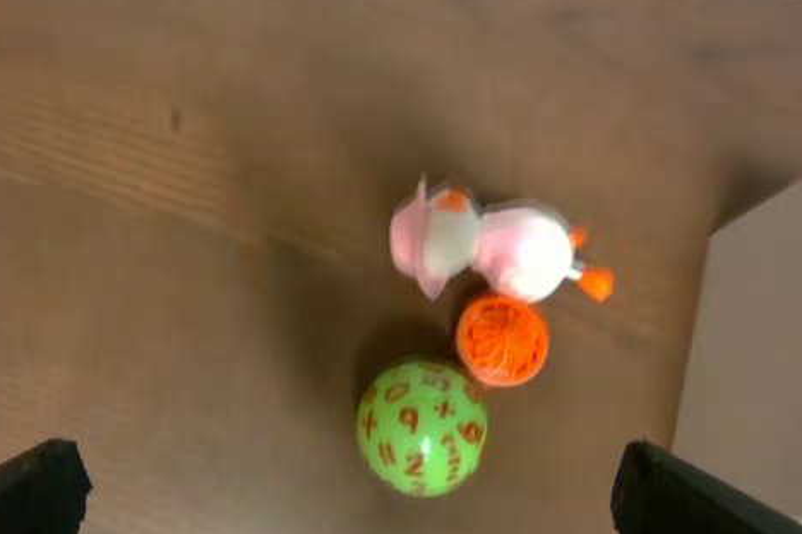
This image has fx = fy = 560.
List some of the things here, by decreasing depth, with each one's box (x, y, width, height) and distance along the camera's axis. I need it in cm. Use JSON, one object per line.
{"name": "orange plastic bottle cap", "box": [456, 294, 94, 93], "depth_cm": 31.4}
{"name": "white and pink toy", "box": [391, 180, 222, 123], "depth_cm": 30.8}
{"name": "green ball with numbers", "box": [356, 359, 131, 137], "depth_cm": 25.5}

